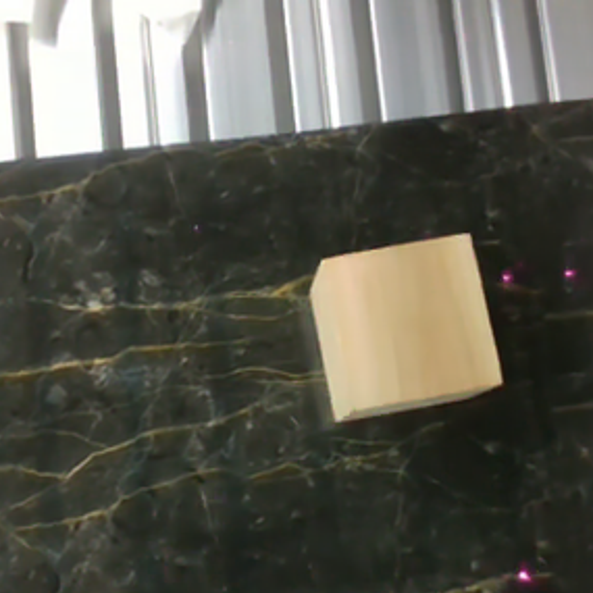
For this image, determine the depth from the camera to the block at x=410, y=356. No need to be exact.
14 inches
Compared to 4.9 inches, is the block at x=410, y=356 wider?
No
